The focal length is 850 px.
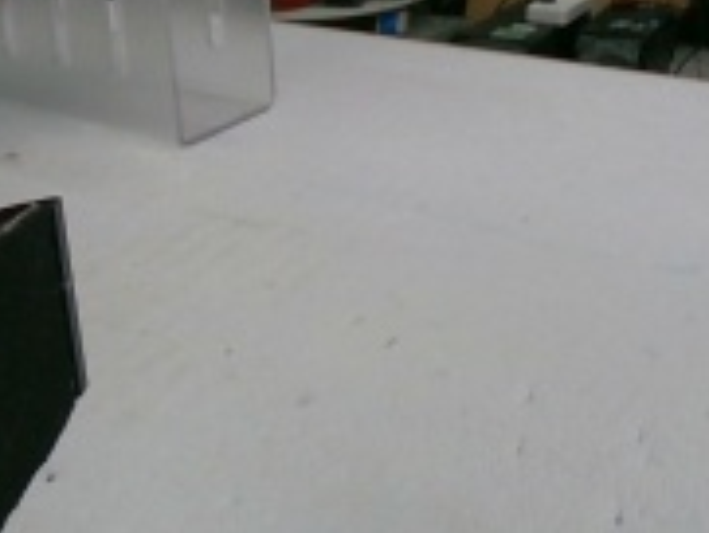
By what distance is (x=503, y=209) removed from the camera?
1.012 feet

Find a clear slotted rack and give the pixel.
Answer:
[45, 37]

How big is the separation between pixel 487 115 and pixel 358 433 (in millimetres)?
229

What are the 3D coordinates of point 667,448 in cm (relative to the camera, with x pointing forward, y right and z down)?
(19.5, 7.1, 4.1)

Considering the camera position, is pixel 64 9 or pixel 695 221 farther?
pixel 64 9

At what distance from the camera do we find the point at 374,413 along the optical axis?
0.211 meters

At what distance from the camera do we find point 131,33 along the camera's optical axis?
14.25 inches

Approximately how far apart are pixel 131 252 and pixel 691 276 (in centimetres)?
18.2

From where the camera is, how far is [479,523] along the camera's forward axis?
0.588 ft

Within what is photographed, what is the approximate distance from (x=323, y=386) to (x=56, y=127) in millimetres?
248

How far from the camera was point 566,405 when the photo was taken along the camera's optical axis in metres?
0.210

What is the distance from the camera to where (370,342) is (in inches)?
9.38

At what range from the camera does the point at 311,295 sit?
262 millimetres

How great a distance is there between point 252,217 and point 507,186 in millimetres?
97

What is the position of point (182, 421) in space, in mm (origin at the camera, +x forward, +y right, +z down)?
(212, -42, 37)

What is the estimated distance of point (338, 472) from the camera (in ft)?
0.637

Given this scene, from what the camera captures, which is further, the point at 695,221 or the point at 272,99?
the point at 272,99

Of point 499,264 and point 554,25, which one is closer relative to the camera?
point 499,264
